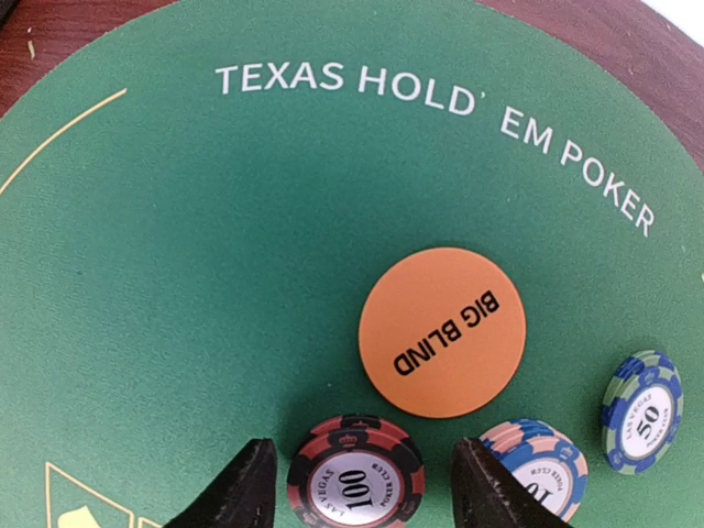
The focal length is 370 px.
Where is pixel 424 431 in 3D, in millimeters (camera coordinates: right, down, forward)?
(20, 50, 101)

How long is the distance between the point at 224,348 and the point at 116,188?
0.065 meters

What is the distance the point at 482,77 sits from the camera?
0.367 ft

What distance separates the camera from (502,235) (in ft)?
0.352

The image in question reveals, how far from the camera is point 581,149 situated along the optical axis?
0.364ft

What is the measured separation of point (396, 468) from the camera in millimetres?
93

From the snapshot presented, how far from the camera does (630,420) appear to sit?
0.307 feet

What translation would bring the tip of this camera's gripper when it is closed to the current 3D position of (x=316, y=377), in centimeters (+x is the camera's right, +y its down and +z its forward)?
(-1.3, -2.2, 1.0)

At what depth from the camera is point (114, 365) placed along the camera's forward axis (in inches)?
3.93

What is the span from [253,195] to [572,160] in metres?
0.105

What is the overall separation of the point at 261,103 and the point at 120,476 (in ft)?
0.443

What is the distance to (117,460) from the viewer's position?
0.097 m

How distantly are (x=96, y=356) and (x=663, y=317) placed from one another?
7.97 inches

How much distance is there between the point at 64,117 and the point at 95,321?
0.081 m

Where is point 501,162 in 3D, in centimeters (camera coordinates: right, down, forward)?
(4.5, -3.1, 10.9)

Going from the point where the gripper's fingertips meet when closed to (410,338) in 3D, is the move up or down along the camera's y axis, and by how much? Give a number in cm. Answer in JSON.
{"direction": "up", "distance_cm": 3.3}

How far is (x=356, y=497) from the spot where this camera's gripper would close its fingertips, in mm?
13

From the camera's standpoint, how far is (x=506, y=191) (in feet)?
0.356

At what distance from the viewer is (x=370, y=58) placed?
11.1 cm

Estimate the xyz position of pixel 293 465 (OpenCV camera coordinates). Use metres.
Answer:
(-0.018, 0.057, 0.093)

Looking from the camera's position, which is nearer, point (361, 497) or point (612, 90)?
point (361, 497)

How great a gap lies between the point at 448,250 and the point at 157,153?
3.77 inches

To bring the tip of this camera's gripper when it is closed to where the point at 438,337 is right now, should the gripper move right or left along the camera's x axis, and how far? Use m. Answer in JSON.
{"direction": "right", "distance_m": 0.021}
